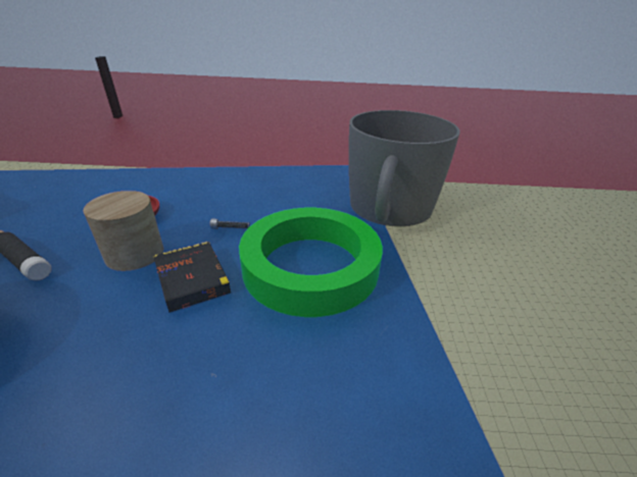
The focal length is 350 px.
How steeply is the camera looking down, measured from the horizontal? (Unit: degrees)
35°
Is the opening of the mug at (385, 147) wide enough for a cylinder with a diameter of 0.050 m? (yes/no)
yes
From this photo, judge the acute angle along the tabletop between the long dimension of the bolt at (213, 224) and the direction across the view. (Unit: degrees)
3°
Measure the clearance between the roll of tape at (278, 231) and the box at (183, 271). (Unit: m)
0.011 m
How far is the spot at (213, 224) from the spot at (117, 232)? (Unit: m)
0.080 m
